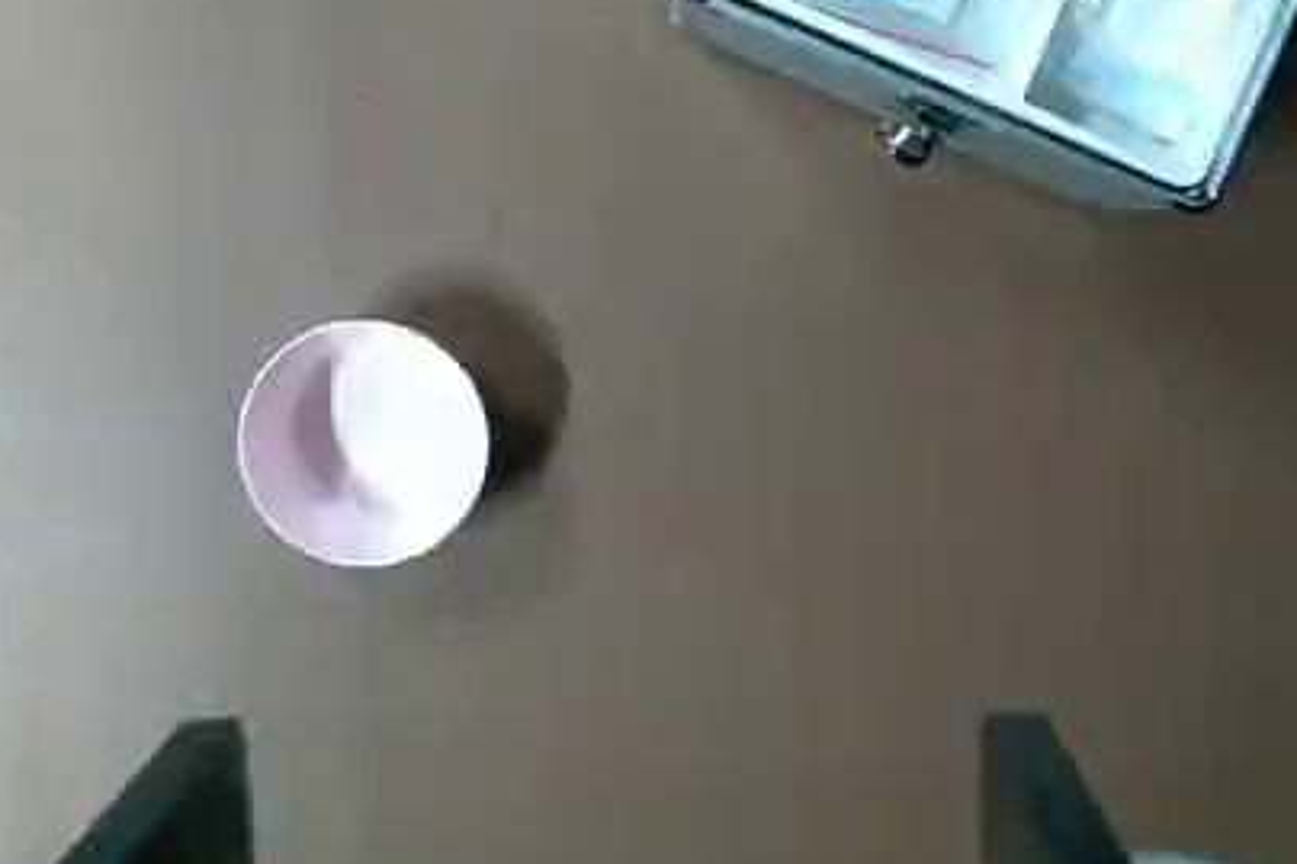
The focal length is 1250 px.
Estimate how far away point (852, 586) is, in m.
0.649
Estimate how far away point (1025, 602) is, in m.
0.653
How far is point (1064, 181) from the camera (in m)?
0.598
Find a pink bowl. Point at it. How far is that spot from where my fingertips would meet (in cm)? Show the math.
Where the fingertips would meet: pixel (626, 727), depth: about 15.6 cm
Pink bowl: pixel (364, 428), depth: about 63.5 cm
Ahead = object depth - fingertip depth = 63.5 - 15.6 = 47.9 cm
Right of the fingertips: about -16.0 cm
Down from the fingertips: about 1.6 cm
Total distance = sqrt(ahead^2 + right^2 + down^2) = sqrt(47.9^2 + (-16.0)^2 + 1.6^2) = 50.5 cm
